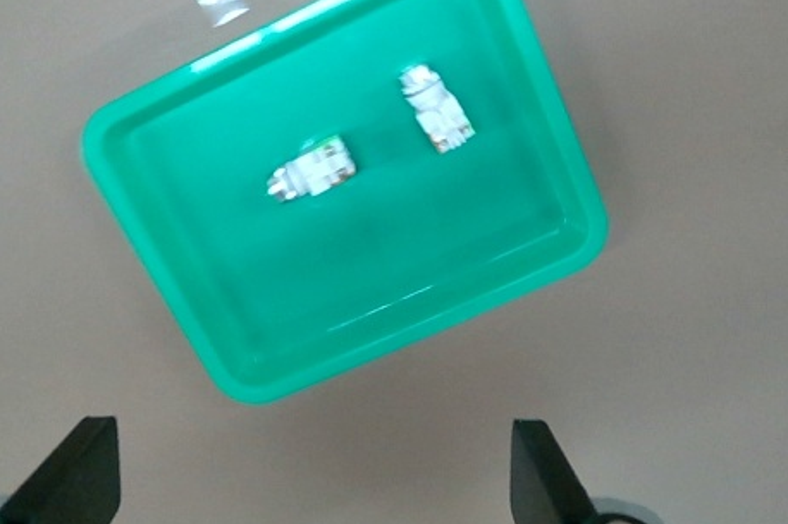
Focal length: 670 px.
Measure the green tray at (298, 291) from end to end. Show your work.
Actual span ≈ 32.5 cm
Opposite edges: (153, 279), (553, 82)
Span in pixels = √((553 - 153)² + (279 - 82)²) = 446 px
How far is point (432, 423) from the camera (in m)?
0.595
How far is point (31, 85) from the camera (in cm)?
52.0
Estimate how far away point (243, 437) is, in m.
0.596
